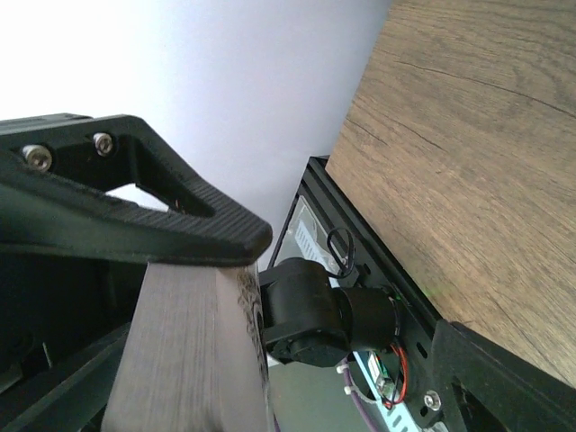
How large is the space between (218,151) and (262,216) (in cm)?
15.4

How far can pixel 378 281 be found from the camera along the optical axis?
38.4cm

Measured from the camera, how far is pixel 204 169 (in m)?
0.56

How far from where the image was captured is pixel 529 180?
9.98 inches

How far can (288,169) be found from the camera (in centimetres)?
59.9

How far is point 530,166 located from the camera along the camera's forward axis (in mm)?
254

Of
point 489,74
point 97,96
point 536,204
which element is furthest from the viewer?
point 97,96

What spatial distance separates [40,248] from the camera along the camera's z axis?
8.4 centimetres

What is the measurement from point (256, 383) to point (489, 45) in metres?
0.34

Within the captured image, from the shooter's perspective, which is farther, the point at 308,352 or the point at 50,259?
the point at 308,352

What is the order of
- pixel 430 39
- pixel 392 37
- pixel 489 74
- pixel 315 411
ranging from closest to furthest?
pixel 489 74 → pixel 430 39 → pixel 392 37 → pixel 315 411

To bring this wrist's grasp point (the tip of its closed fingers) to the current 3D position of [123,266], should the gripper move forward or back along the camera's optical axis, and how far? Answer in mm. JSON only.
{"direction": "forward", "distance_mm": 48}

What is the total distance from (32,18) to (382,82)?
40.8 cm

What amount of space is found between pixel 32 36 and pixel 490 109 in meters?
0.49

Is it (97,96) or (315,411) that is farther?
(315,411)

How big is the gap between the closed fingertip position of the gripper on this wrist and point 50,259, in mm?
86

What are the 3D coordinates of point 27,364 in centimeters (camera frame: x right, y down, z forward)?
(-9.3, 5.3, 12.5)

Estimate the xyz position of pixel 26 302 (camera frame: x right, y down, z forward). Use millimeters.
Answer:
(-83, 28, 111)

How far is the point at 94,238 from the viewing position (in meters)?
0.08

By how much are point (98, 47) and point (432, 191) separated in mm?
421

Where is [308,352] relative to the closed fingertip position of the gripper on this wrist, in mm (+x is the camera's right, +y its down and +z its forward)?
(16, 76, 189)

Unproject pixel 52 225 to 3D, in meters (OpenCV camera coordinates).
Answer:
(-0.055, 0.002, 0.081)

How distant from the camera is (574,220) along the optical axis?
0.738 ft

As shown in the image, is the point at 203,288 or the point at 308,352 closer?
the point at 203,288

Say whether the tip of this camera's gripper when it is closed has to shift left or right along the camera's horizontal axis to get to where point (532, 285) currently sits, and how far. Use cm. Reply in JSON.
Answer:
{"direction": "right", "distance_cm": 17.2}

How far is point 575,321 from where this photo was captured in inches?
8.64

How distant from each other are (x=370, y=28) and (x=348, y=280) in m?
0.36
